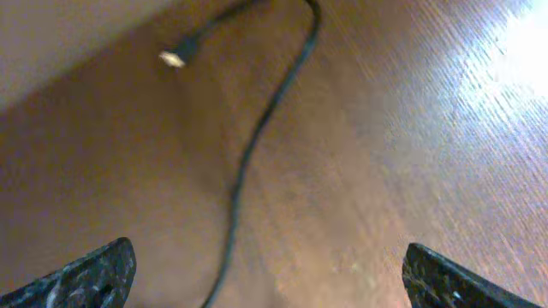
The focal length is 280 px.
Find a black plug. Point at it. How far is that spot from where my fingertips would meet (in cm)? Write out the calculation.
Where the fingertips would meet: at (270, 255), depth ≈ 9.5 cm
Black plug: at (175, 56), depth ≈ 23.7 cm
Forward = object depth - fingertip depth = 23.7 - 9.5 = 14.2 cm
Right of the fingertips ≈ -8.2 cm
Down from the fingertips ≈ -11.7 cm
Straight-line distance = √(forward² + right² + down²) = √(14.2² + (-8.2)² + (-11.7)²) = 20.1 cm
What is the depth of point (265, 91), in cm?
21.6
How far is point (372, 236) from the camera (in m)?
0.187
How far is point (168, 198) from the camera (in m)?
0.223
